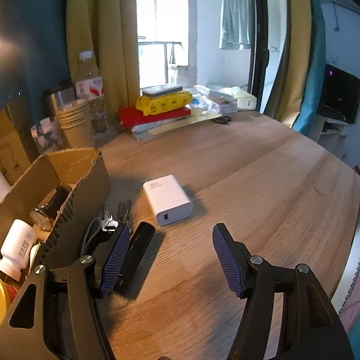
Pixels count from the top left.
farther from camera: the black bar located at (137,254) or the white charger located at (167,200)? the white charger
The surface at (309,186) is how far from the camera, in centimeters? roughly 25.1 cm
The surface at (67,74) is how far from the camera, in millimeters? roughly 289 mm
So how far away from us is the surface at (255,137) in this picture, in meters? roughly 0.378 m
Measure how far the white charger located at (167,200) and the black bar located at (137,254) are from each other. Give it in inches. roughly 2.9 in
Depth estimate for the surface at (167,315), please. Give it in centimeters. roughly 12.5 cm
